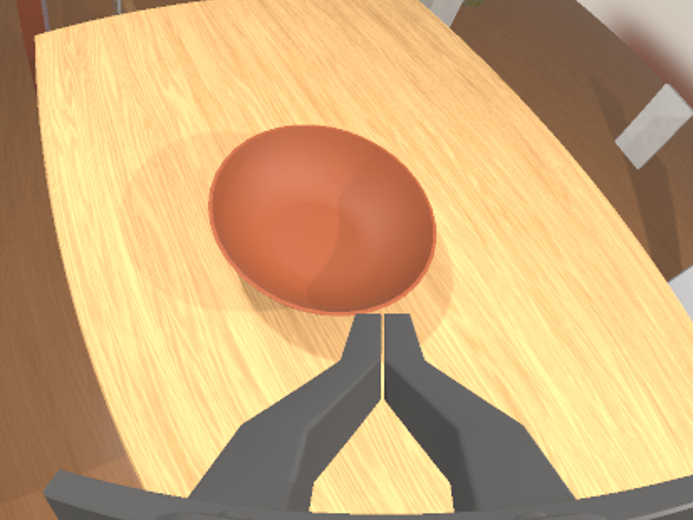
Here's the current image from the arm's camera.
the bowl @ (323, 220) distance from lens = 40.1 centimeters
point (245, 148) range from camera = 36.4 centimeters
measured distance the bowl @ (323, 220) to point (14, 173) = 137.3 centimeters
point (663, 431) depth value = 38.2 centimeters
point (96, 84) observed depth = 42.0 centimeters
